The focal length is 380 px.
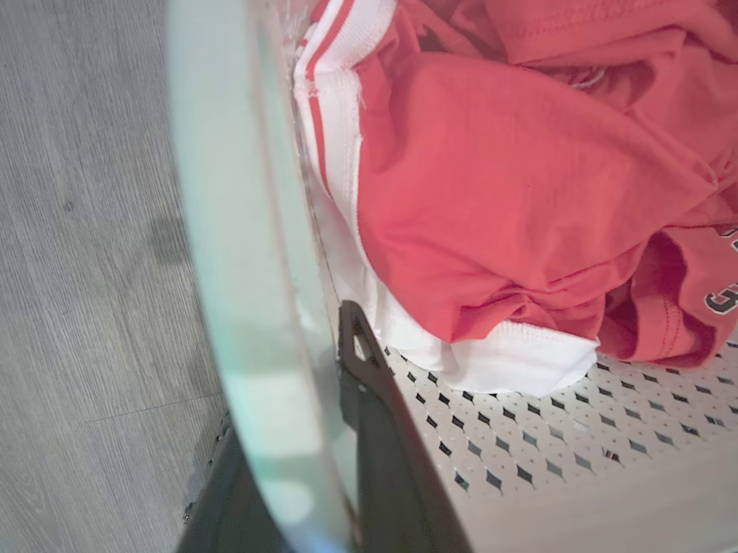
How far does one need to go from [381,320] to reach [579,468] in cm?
10.2

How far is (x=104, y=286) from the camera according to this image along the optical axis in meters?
0.38

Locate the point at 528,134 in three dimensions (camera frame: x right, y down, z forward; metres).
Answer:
(0.056, -0.050, 0.135)

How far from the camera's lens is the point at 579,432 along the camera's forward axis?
177mm

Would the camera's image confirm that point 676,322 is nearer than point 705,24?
No

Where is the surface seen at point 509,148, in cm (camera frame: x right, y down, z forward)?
(5.0, -4.5, 13.6)

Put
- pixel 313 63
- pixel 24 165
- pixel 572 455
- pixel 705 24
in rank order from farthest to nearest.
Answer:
pixel 24 165
pixel 572 455
pixel 705 24
pixel 313 63

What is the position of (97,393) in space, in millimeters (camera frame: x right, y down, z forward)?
(-310, 135, 403)

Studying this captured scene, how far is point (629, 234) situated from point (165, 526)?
57.7 cm

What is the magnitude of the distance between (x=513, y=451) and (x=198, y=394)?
37.5 centimetres

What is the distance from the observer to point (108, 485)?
16.85 inches

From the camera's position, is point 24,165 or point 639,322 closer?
point 639,322

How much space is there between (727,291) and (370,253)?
17.4 cm

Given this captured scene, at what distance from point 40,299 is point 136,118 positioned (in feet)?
0.73

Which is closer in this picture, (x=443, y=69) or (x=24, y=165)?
(x=443, y=69)

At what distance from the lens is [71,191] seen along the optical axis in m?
0.35

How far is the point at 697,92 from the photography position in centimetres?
14.3

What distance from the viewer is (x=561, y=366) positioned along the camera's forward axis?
0.606ft

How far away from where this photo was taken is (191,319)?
409mm

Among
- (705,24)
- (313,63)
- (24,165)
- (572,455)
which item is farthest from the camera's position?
(24,165)

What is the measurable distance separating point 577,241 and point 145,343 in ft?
1.40

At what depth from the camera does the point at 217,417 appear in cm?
43.9

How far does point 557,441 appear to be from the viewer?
173 mm
